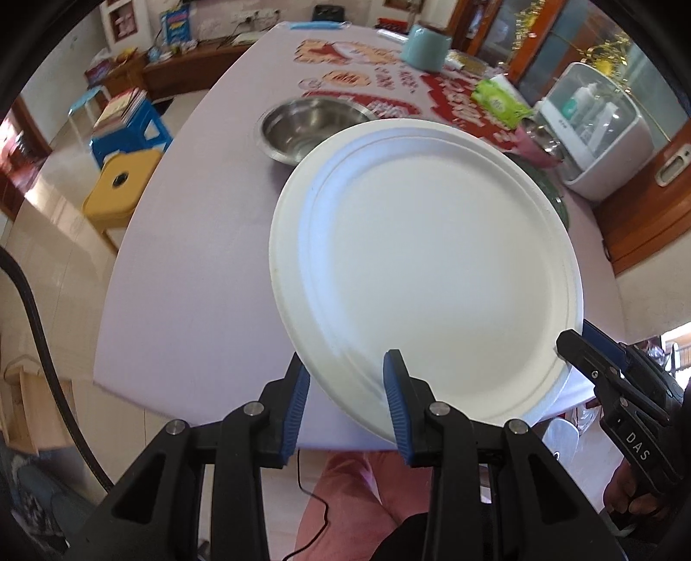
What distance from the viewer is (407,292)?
14.5 centimetres

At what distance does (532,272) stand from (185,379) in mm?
309

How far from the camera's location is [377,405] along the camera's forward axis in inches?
4.37

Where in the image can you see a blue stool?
[129, 133]

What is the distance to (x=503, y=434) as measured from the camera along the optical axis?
0.06m

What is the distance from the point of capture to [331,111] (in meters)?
0.30

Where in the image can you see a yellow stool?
(118, 190)

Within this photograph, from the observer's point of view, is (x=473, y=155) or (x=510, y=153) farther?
(x=510, y=153)

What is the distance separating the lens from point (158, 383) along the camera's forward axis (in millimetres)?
200

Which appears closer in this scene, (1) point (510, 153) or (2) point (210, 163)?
(2) point (210, 163)

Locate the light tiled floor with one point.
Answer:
(64,241)

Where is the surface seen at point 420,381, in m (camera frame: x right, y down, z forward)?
(0.029, 0.033, 0.093)

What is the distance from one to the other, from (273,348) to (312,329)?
0.424 ft

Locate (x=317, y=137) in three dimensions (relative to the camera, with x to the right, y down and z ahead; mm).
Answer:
(-37, -213, 316)

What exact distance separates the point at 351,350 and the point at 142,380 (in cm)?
22.3

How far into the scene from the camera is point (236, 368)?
0.716 ft

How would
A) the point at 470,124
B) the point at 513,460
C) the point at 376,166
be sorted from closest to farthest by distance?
the point at 513,460 < the point at 376,166 < the point at 470,124

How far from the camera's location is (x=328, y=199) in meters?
0.14

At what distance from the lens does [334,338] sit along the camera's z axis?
12.0 centimetres

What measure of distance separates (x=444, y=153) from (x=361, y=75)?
1.397ft
